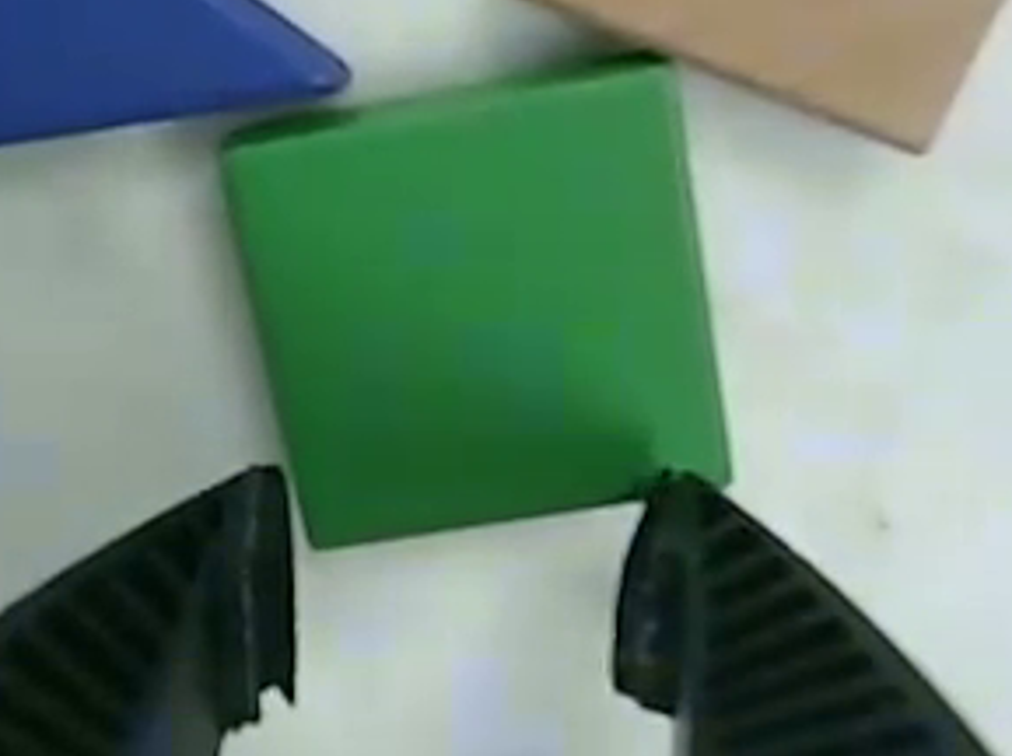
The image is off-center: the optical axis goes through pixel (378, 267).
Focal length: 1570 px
Determine the vector, in cm, from the camera's origin to the green square, with components along x right, y down, z forward.
(0.7, 0.2, 12.3)

